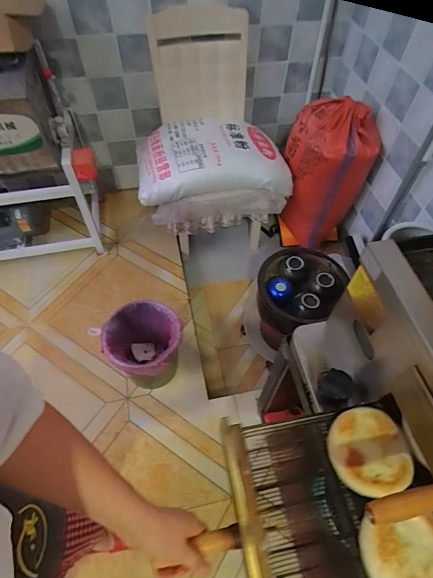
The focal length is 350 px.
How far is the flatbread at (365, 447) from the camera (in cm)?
53.8
